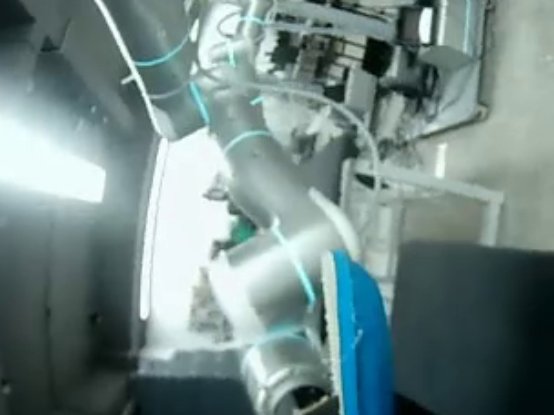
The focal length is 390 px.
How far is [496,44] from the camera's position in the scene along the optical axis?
5.184ft

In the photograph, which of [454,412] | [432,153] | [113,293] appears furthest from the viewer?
[113,293]

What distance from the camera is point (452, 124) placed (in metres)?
1.771

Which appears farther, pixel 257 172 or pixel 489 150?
pixel 489 150

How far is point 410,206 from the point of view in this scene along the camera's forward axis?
2.167 metres

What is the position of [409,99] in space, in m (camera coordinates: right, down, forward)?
(0.808, -0.713, 2.295)

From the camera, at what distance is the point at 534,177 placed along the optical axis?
123.2cm

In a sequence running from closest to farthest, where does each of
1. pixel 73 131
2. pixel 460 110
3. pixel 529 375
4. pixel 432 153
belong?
1. pixel 529 375
2. pixel 460 110
3. pixel 432 153
4. pixel 73 131

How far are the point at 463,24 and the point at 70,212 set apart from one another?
441.4 centimetres

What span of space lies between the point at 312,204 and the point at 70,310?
4.948m

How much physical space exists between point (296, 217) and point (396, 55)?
2.037m

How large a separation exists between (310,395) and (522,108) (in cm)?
152.9

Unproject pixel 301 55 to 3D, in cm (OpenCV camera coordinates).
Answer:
(17.3, -144.9, 347.6)

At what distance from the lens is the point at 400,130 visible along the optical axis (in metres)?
2.496

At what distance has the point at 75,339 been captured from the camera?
14.607 ft

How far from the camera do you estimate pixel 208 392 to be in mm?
1721

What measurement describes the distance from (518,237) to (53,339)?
470.4cm

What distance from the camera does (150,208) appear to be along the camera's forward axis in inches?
213.97

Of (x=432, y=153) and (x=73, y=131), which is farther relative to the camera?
(x=73, y=131)

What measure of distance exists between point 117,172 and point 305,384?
542.8 cm

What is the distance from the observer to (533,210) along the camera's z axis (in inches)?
47.85

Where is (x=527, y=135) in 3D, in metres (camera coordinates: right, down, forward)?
(0.984, -0.327, 1.302)

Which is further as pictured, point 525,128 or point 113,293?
point 113,293
